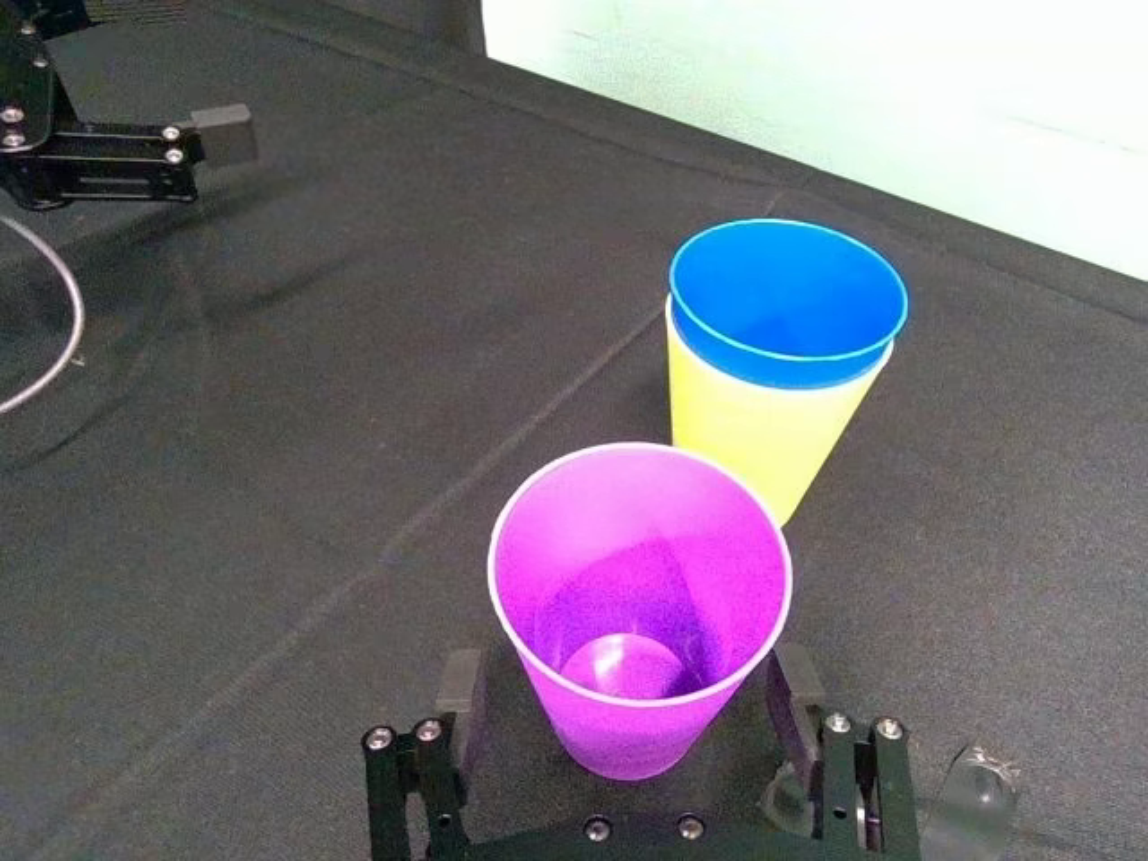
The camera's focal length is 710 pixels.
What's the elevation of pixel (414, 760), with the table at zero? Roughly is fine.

3 inches.

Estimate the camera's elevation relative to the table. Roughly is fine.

8 inches.

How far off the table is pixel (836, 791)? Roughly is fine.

3 inches.

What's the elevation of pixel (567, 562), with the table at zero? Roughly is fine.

2 inches.

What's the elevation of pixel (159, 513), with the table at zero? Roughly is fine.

0 inches.

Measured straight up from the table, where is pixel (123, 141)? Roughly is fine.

4 inches.

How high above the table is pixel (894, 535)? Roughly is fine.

0 inches.

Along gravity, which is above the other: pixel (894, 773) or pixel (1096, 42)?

Pixel (894, 773).

